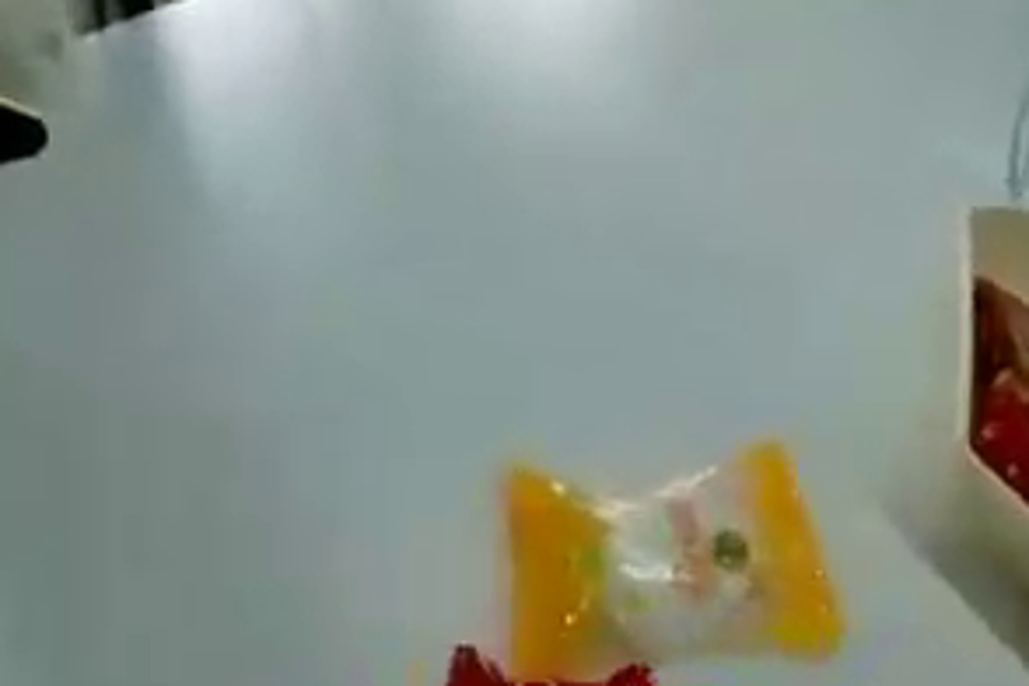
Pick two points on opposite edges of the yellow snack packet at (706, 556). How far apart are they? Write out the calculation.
True size ≈ 6.9 cm
Edges: (512, 572), (816, 548)
Size in pixels = √((816 − 512)² + (572 − 548)²) = 305 px
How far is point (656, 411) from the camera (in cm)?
20.1
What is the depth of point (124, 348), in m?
0.217
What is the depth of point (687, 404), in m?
0.203
